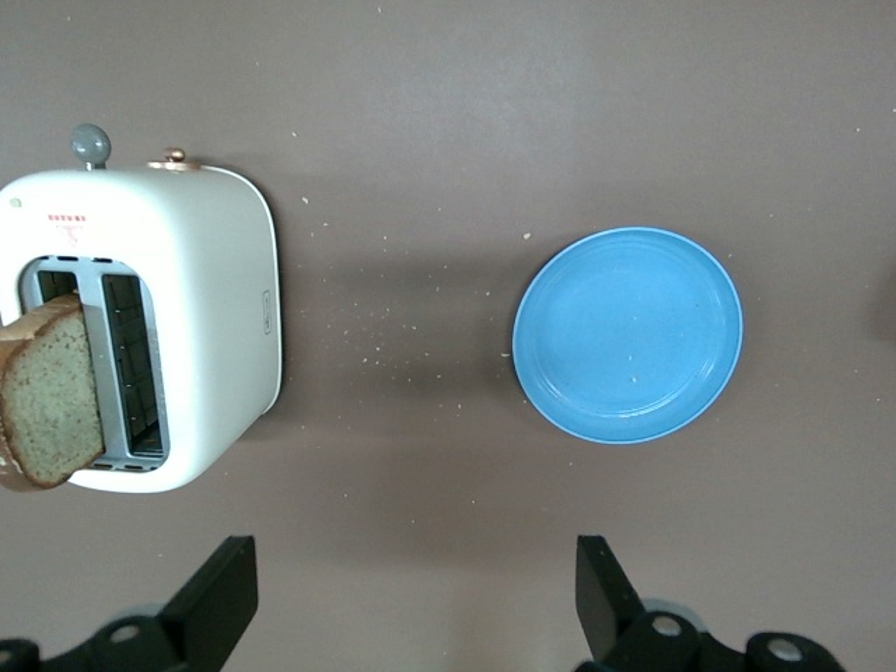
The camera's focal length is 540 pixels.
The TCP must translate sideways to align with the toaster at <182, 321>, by 162 mm to the left.
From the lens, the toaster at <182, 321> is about 343 mm away.
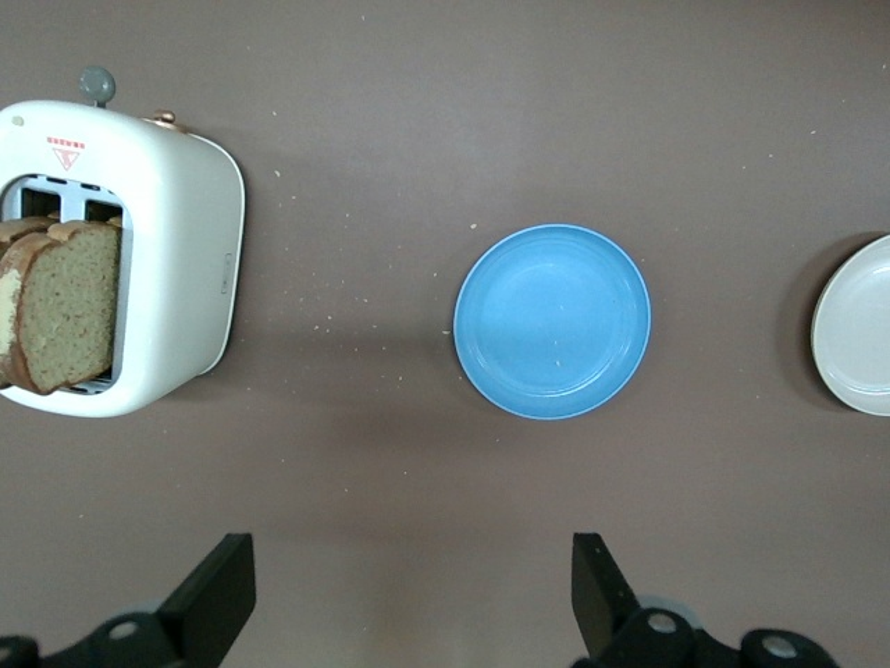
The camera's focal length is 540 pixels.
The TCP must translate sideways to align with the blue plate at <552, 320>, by 115 mm to the right.
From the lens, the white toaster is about 402 mm away.
